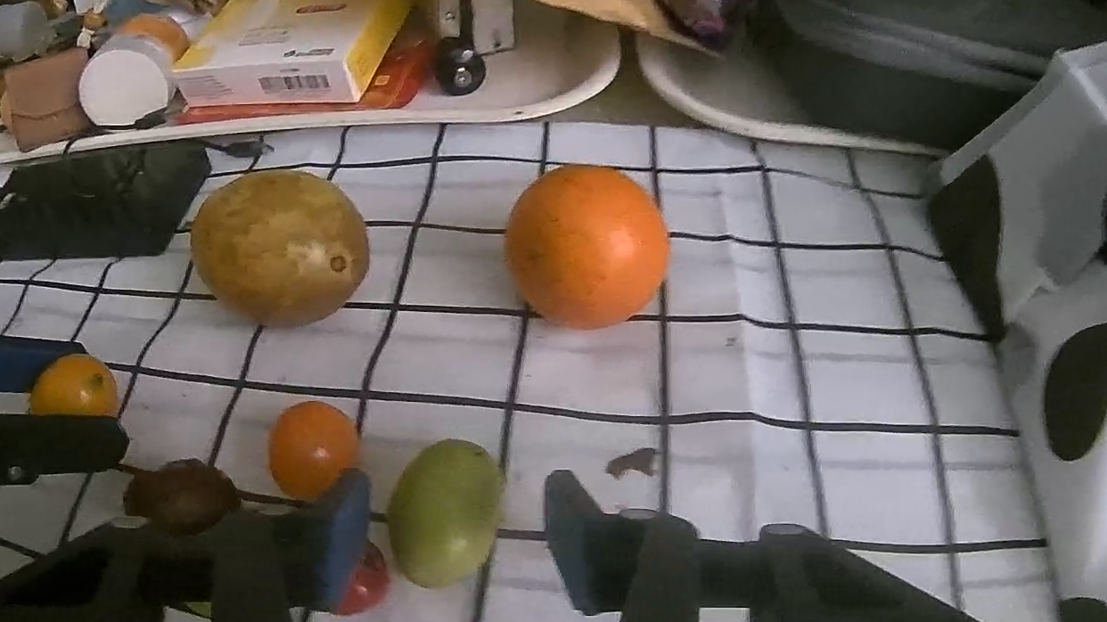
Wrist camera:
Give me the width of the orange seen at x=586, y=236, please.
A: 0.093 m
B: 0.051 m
B
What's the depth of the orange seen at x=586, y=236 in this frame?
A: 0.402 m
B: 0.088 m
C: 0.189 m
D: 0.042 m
C
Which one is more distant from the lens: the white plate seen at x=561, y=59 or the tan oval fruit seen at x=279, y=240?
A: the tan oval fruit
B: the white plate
B
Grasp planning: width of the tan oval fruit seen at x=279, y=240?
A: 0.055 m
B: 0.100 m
A
